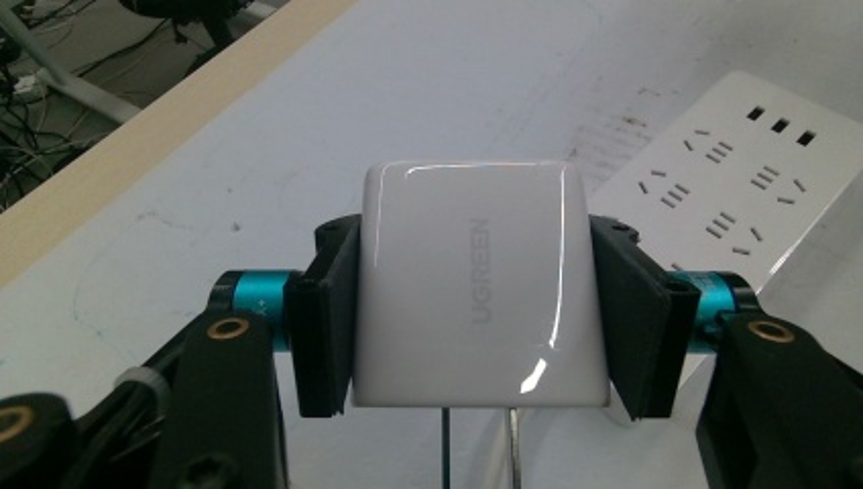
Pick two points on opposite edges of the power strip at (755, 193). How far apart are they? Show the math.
Real span ≈ 8.7 cm
Opposite edges: (674, 124), (805, 236)
Span in pixels = √((805 − 674)² + (236 − 124)²) = 172 px
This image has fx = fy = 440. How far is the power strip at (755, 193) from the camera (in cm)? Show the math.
Depth = focal length × real span ÷ span in pixels = 440 × 8.7 ÷ 172 = 22.3 cm
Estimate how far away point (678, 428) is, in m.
0.20
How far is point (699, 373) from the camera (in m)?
0.21
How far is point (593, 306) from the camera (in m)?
0.09
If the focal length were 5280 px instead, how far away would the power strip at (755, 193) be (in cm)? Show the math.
Depth = focal length × real span ÷ span in pixels = 5280 × 8.7 ÷ 172 = 267.1 cm
